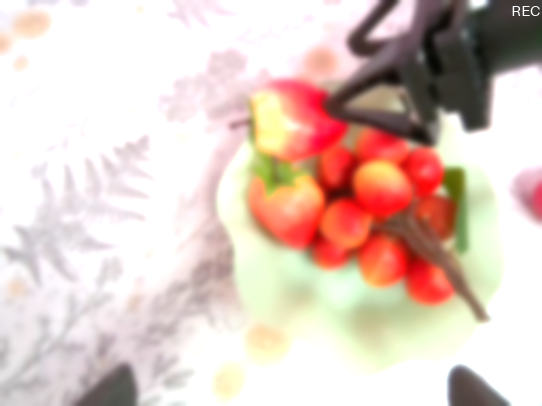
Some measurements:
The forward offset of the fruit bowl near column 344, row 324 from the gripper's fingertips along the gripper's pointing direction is 0.117 meters.
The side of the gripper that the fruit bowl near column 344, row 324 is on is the right.
